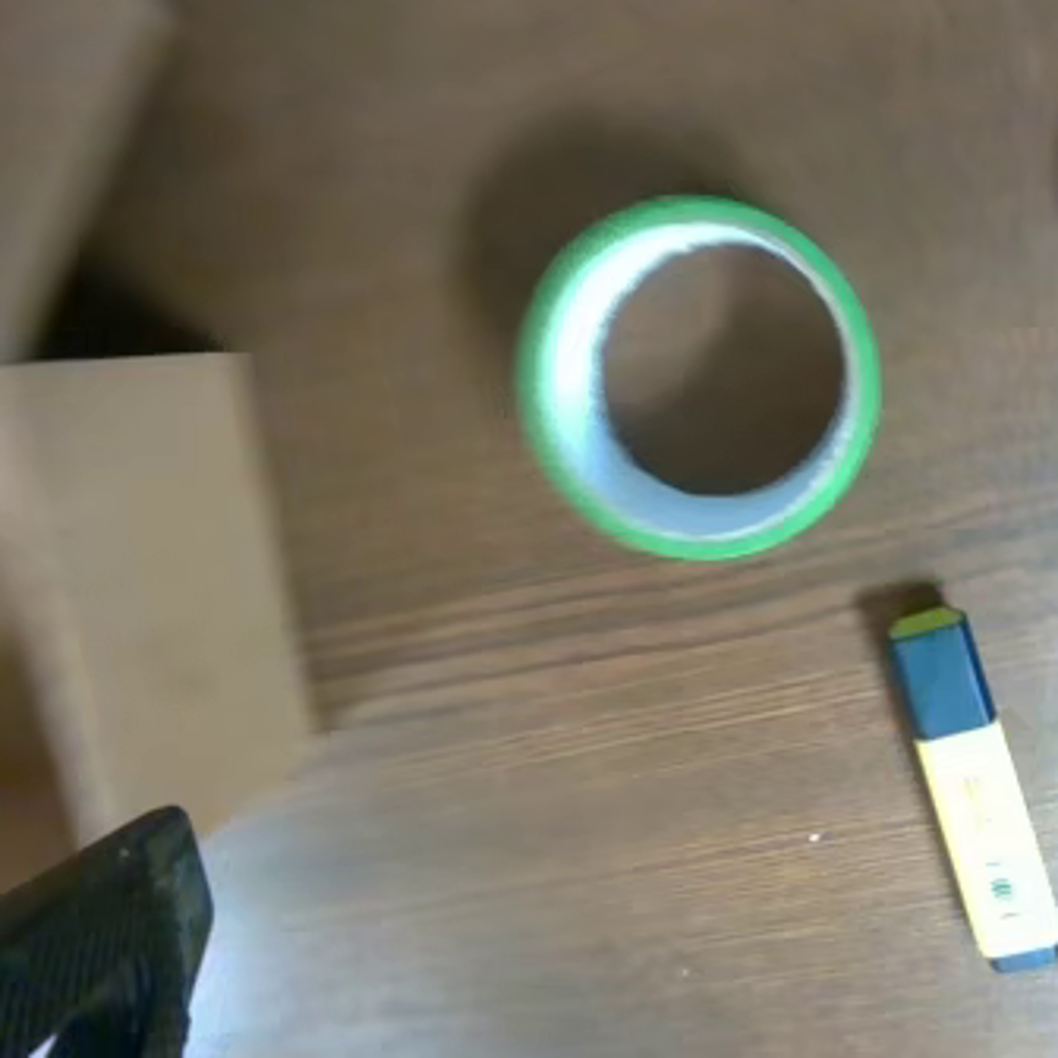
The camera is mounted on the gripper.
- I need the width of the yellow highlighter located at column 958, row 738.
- About 2.4 centimetres
